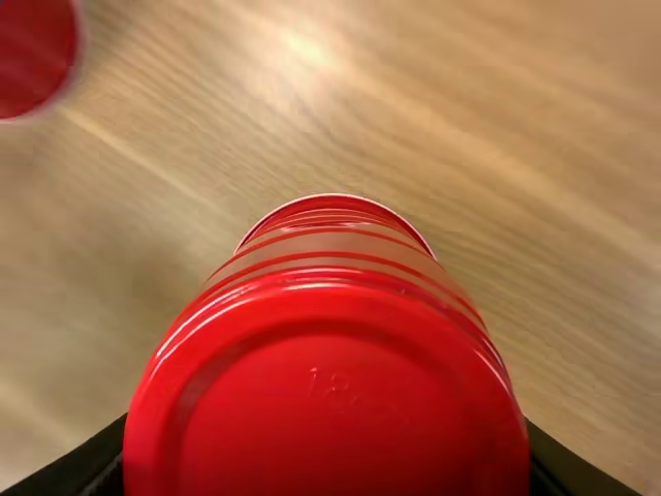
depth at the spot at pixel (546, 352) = 9.1 inches.
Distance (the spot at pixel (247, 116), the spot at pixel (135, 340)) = 5.9 inches.
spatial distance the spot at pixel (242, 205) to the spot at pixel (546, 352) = 7.8 inches.
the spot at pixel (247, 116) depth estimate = 9.5 inches.
